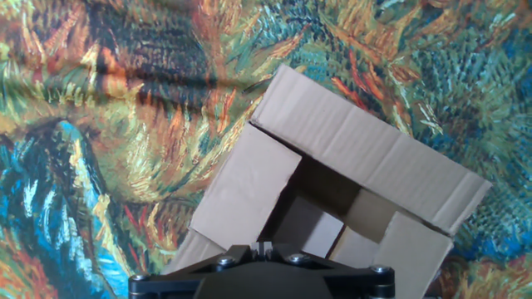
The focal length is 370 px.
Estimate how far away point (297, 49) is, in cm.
45.7
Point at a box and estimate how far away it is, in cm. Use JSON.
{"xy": [368, 203], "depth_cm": 45.3}
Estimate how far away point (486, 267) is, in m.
0.467
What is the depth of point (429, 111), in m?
0.460
